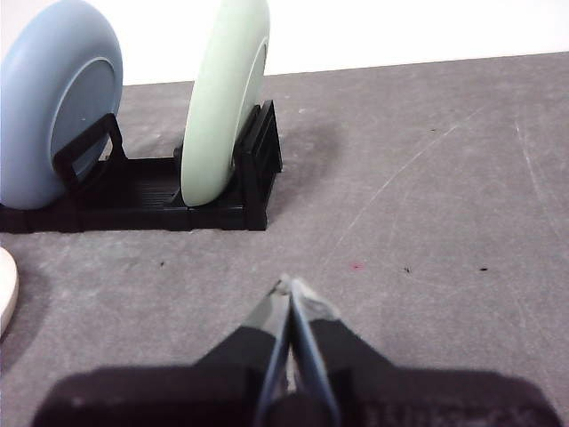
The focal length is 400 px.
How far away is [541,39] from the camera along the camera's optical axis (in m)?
0.66

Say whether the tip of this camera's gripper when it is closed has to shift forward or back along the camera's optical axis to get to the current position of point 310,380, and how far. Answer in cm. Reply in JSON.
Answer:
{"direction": "back", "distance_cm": 4.3}

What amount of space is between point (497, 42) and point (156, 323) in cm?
69.1

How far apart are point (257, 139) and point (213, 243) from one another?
98mm

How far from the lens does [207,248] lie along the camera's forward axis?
343mm

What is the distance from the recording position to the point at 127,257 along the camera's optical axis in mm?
345

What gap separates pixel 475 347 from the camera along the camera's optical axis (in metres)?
0.24

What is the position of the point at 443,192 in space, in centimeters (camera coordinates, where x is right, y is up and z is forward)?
(14.0, 1.8, 37.1)

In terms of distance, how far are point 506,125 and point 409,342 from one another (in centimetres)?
33.4

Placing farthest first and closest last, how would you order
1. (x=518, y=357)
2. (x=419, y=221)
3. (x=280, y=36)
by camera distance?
(x=280, y=36)
(x=419, y=221)
(x=518, y=357)

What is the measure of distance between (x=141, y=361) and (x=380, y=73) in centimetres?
59.2

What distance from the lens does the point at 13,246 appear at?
0.38 m

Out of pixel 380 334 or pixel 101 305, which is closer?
pixel 380 334

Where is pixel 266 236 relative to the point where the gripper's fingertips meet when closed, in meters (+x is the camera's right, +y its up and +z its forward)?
(-0.022, 0.005, 0.215)

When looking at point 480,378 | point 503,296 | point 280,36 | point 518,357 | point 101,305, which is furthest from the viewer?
point 280,36

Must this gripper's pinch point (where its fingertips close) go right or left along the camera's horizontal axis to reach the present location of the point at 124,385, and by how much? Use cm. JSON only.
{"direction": "left", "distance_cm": 2.2}

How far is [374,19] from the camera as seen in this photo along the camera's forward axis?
68.1 cm

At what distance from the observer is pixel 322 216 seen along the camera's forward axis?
0.36 metres

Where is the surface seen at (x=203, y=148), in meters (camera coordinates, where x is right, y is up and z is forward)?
(-0.062, 0.045, 0.280)

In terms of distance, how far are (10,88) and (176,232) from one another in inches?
6.48

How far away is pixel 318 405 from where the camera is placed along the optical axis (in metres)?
0.08

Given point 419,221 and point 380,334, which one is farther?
point 419,221

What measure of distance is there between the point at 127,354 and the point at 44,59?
0.22 m

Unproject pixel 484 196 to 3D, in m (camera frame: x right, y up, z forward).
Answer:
(0.172, 0.014, 0.359)

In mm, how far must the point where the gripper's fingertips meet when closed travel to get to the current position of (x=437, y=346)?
149

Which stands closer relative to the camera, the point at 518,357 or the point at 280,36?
the point at 518,357

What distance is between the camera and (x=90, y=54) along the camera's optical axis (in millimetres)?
339
